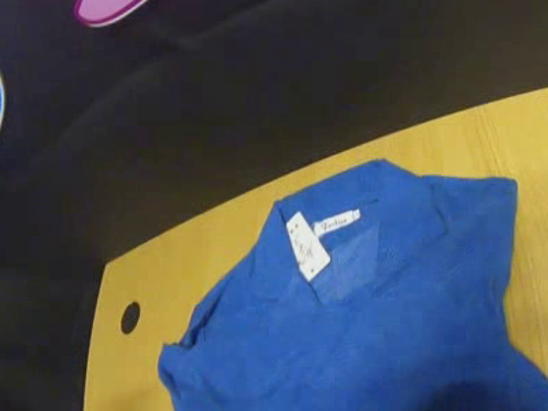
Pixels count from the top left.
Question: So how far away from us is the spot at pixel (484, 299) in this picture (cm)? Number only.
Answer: 29.1

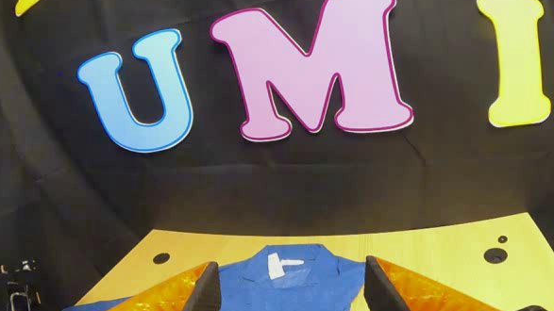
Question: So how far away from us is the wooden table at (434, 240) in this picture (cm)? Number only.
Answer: 63.5

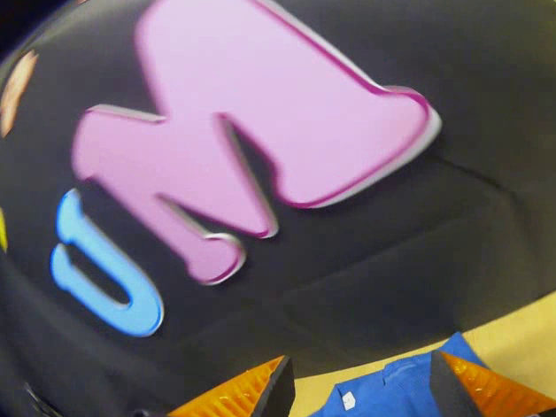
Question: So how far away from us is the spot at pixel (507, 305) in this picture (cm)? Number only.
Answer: 25.7

